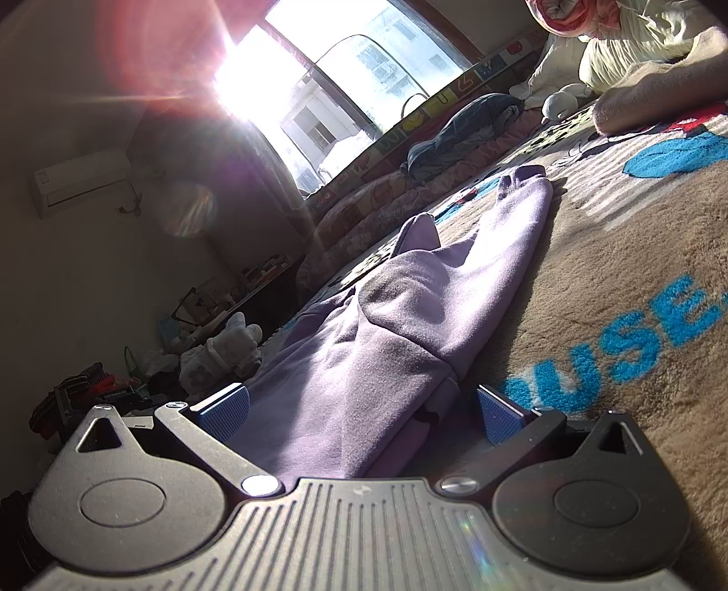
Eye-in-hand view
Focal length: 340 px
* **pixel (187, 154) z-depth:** 2095 mm
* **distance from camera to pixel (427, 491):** 57 mm
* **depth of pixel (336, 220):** 1595 mm
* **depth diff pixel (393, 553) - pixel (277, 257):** -2114 mm
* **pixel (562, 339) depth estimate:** 129 mm
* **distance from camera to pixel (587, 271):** 150 mm
